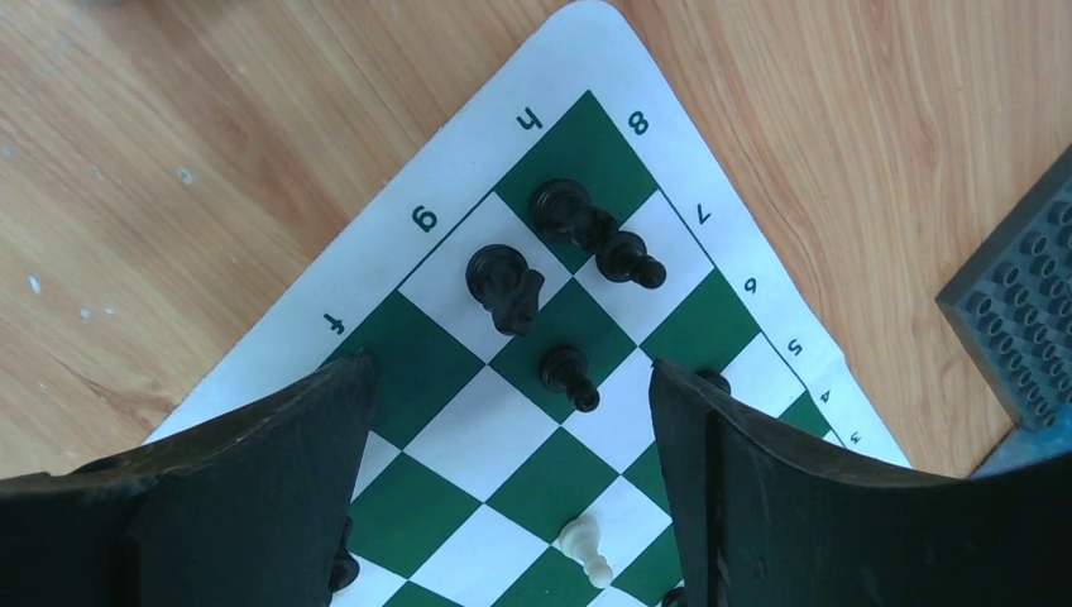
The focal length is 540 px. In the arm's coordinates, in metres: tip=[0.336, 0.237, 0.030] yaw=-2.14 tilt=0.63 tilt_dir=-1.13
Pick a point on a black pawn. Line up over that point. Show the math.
Black pawn: at (564, 363)
Where the gripper would land: (493, 345)
Offset right in the picture ≈ 0.021 m
Offset up in the picture ≈ -0.008 m
Picture right, in the arm's axes = (cos(yaw), sin(yaw)) = (cos(-2.14), sin(-2.14)) = (-0.539, -0.842)
Picture up, in the arm's axes = (-sin(yaw), cos(yaw)) = (0.842, -0.539)
Move = offset right * picture right + offset up * picture up = 0.021 * (-0.539, -0.842) + (-0.008) * (0.842, -0.539) = (-0.018, -0.013) m
Goal = tip + move = (0.336, 0.237) + (-0.018, -0.013) = (0.318, 0.224) m
Distance to move = sqrt((-0.018)^2 + (-0.013)^2) = 0.022 m
Already lined up (within 0.02 m)? 0.022 >= 0.02, so no
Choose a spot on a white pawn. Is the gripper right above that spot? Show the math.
White pawn: at (578, 538)
Where the gripper would land: (493, 345)
Offset right in the picture ≈ 0.028 m
Offset up in the picture ≈ -0.082 m
Picture right, in the arm's axes = (cos(yaw), sin(yaw)) = (cos(-2.14), sin(-2.14)) = (-0.539, -0.842)
Picture up, in the arm's axes = (-sin(yaw), cos(yaw)) = (0.842, -0.539)
Move = offset right * picture right + offset up * picture up = 0.028 * (-0.539, -0.842) + (-0.082) * (0.842, -0.539) = (-0.084, 0.021) m
Goal = tip + move = (0.336, 0.237) + (-0.084, 0.021) = (0.252, 0.258) m
Distance to move = sqrt((-0.084)^2 + 0.021^2) = 0.087 m
Lined up (within 0.02 m)? 0.087 >= 0.02, so no
